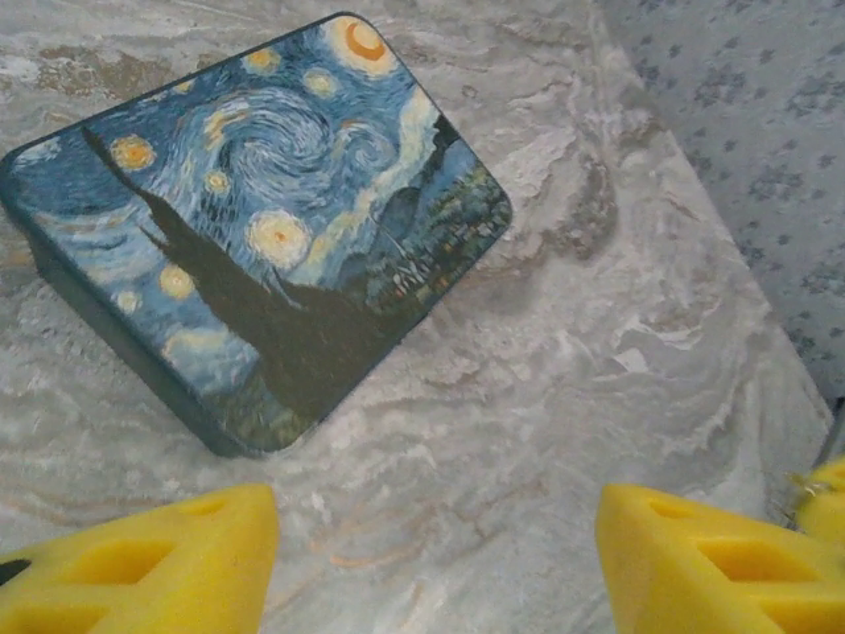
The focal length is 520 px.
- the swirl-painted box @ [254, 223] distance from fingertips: 5 inches
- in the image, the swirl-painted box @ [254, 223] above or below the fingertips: above
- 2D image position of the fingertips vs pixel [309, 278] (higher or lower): lower
